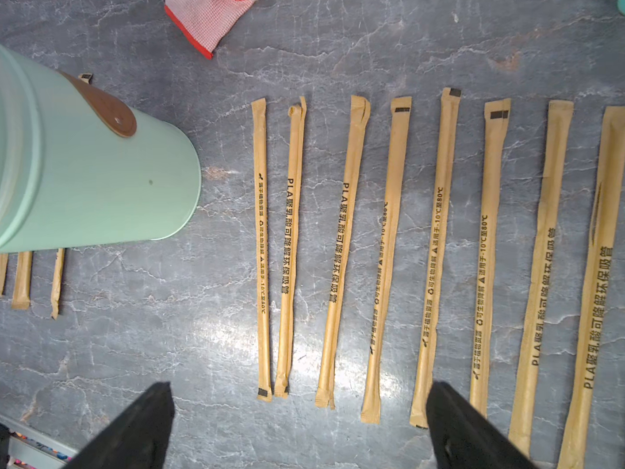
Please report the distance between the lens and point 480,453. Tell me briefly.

Its depth is about 7.7 centimetres.

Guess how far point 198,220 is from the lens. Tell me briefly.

Its depth is about 26.7 centimetres.

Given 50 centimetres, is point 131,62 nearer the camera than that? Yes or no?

yes

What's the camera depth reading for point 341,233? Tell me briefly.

23.7 centimetres from the camera.

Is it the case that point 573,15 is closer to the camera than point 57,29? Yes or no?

yes

